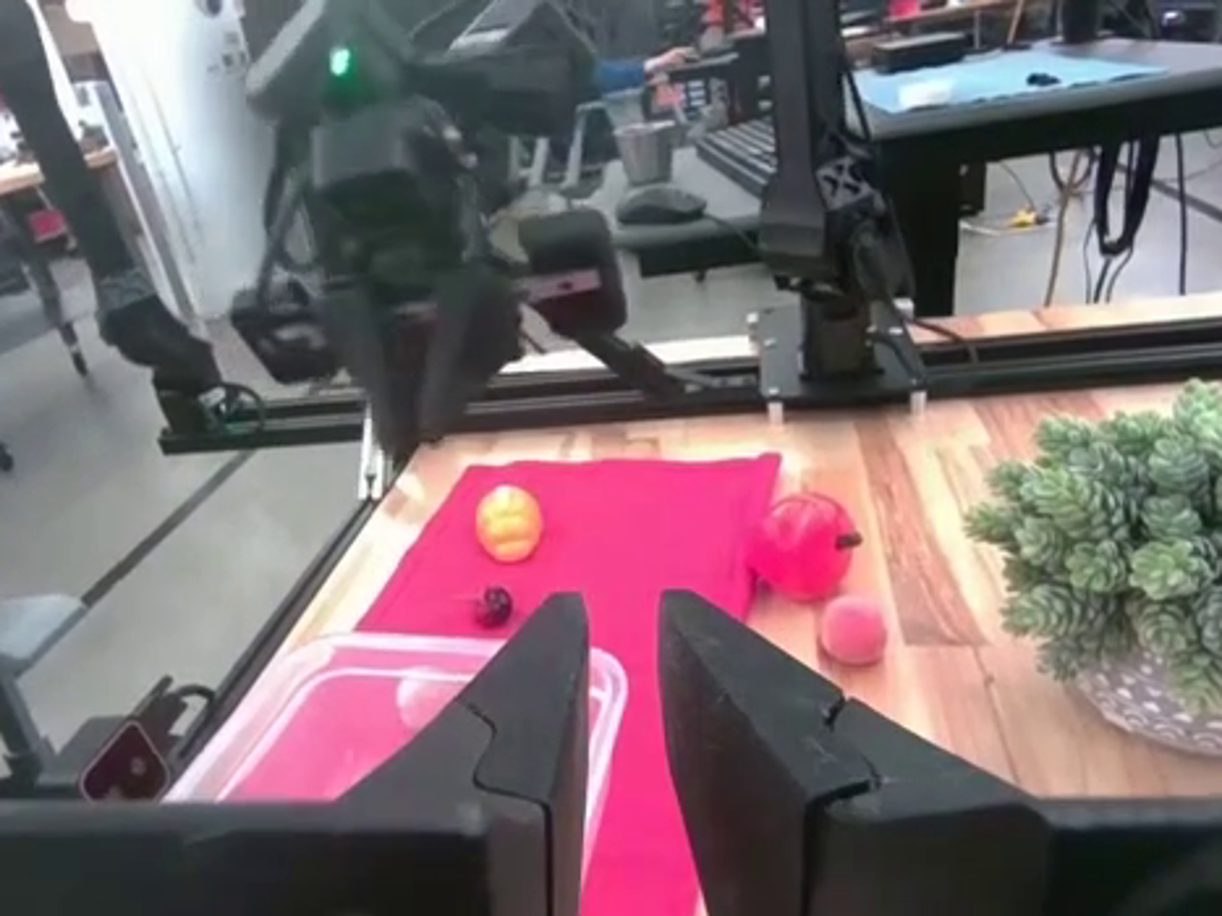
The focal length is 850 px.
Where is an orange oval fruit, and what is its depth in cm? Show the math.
Position in the image: (506, 514)
Edges: (510, 485), (510, 561)
Size in the image = 561 − 485 = 76 px
Real size ≈ 5.2 cm
Depth = focal length × real size ÷ size in the image = 850 × 5.2 ÷ 76 = 58.2 cm
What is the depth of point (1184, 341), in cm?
65.4
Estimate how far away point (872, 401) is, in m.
0.67
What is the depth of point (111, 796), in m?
0.39
